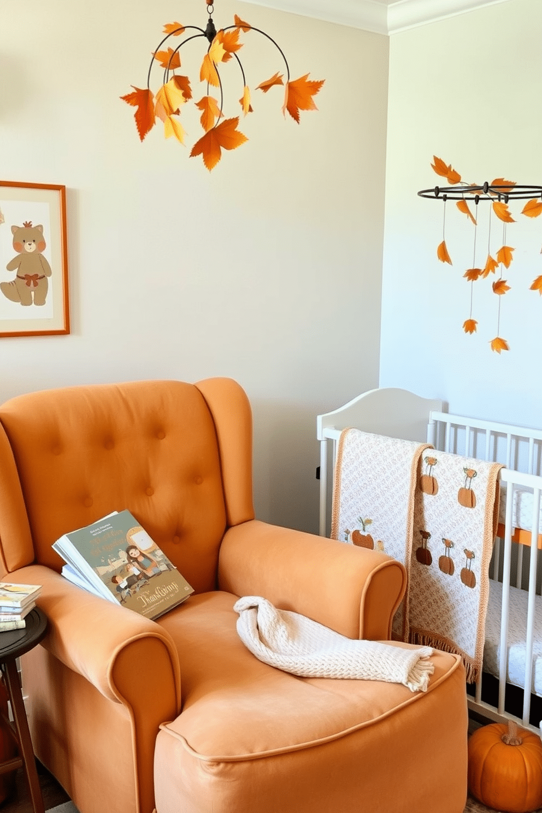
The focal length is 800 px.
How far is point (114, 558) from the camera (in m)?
2.072
